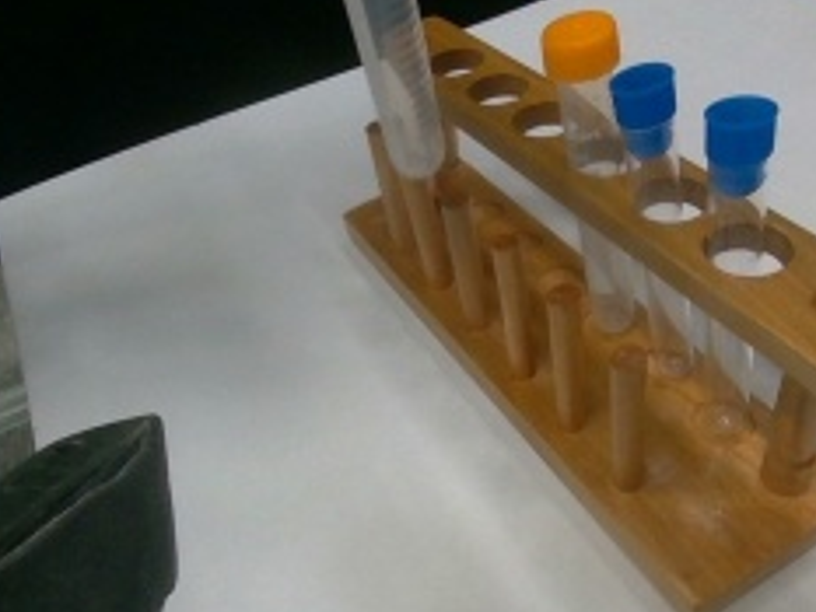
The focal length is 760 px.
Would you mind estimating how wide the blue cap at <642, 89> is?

15mm

